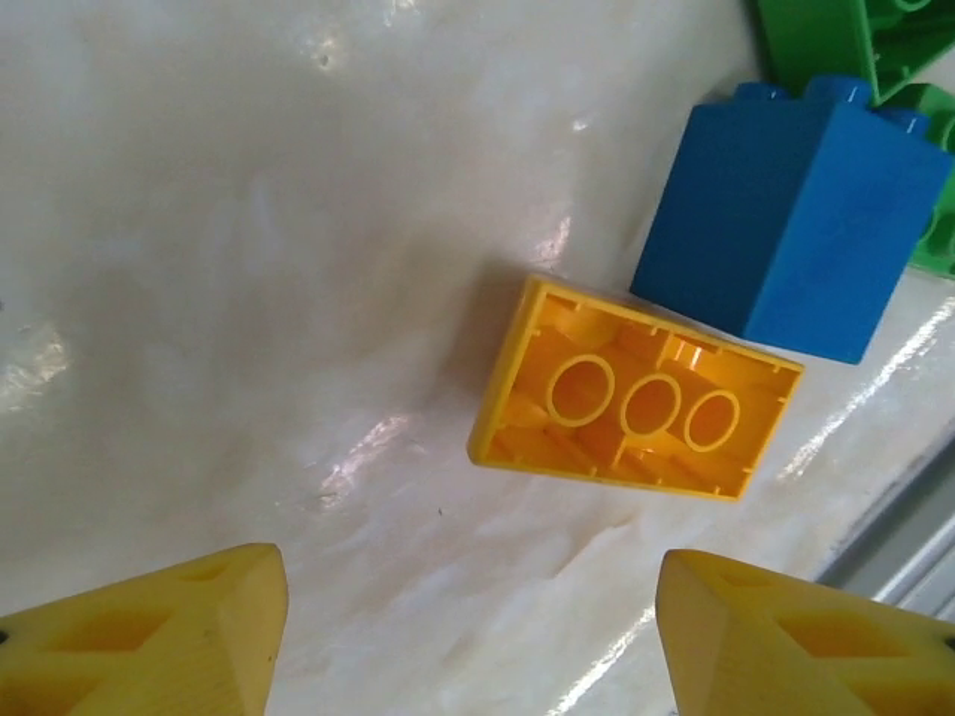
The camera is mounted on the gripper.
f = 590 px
1. Looking at this photo, which direction (right or left) should the gripper shift to line up with the blue brick @ <791, 230>?
Right
2. In image coordinates, is the blue brick @ <791, 230> located right or left of the upturned orange brick @ <636, 402>?
Right
3. Gripper should avoid the blue brick @ <791, 230>. Up or down in the image?
Down
